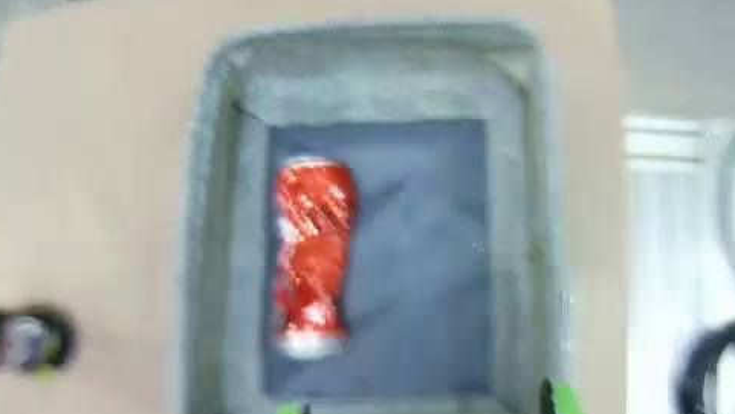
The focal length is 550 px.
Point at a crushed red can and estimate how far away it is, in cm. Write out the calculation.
Position in the image: (315, 193)
Opposite edges: (279, 257), (348, 258)
Apparent span = sqrt((348 - 279)^2 + (258 - 257)^2) = 69 px
True span: about 4.4 cm
Depth = focal length * true span / apparent span = 550 * 4.4 / 69 = 35.1 cm
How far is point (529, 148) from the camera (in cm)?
36.2
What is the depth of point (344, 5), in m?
0.419
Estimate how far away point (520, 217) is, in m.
0.376
